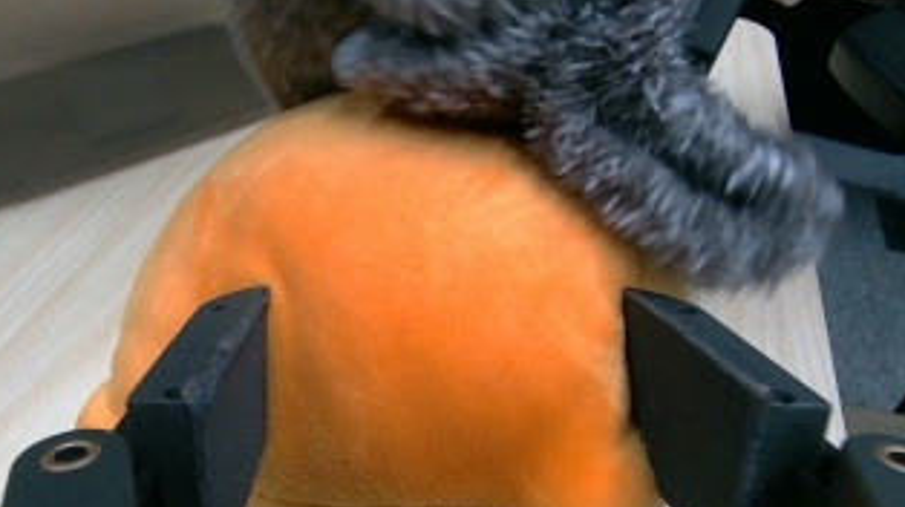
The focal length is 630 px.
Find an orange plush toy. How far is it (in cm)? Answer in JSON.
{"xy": [453, 462], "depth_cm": 8.9}
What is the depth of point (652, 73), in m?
0.10
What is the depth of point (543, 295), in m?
0.09
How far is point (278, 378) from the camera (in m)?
0.09
